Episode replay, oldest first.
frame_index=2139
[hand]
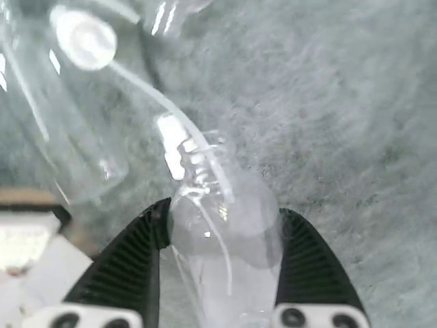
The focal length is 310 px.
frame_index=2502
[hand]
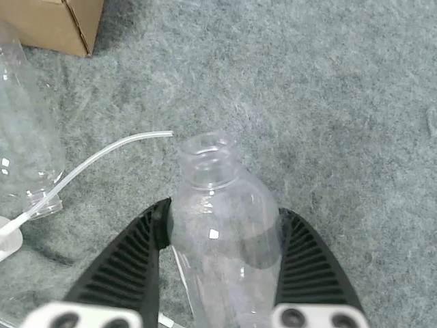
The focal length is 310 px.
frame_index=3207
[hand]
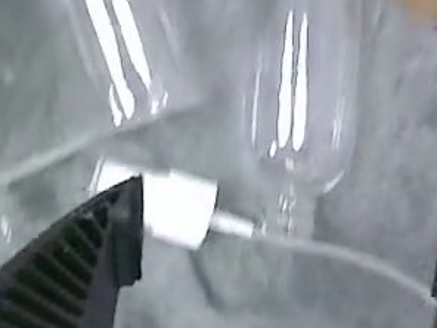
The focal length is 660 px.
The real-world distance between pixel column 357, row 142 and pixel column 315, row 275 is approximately 52 millimetres.
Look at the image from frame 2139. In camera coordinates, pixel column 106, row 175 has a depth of 212 millimetres.
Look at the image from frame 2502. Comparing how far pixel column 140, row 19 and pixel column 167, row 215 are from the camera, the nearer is pixel column 167, row 215.
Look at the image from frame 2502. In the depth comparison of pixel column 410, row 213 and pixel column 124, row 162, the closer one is pixel column 124, row 162.
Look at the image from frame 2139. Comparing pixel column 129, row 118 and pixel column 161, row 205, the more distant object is pixel column 129, row 118.
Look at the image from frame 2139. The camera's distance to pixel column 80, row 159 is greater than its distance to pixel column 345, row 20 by 28 millimetres.
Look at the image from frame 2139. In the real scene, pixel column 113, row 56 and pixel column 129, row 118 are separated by 38 millimetres, point to point.
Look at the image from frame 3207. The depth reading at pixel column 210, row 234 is 242 millimetres.
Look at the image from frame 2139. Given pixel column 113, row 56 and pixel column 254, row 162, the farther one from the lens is pixel column 254, row 162.
